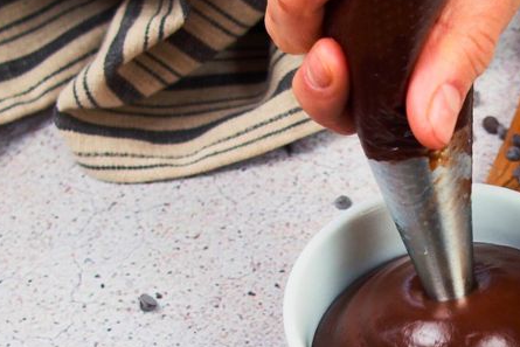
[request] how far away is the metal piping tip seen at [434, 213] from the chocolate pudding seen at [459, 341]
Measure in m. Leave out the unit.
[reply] 0.039
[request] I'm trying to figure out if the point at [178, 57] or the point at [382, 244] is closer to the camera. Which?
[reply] point at [382, 244]
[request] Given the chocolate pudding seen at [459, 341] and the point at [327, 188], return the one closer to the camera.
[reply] chocolate pudding seen at [459, 341]
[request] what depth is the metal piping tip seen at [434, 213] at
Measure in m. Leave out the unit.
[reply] 0.586
